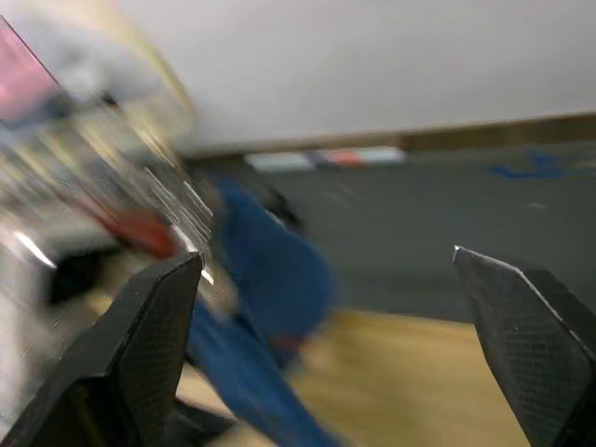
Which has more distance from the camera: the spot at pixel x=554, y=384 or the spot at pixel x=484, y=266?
the spot at pixel x=484, y=266

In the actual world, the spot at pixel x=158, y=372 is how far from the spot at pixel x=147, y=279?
19 mm

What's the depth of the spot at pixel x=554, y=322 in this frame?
63 mm

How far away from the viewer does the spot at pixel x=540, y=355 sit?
67 mm

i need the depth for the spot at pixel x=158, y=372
72 mm

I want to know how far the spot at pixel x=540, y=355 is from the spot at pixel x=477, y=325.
27 mm

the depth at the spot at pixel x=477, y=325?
93 mm

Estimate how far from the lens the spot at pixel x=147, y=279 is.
78 mm

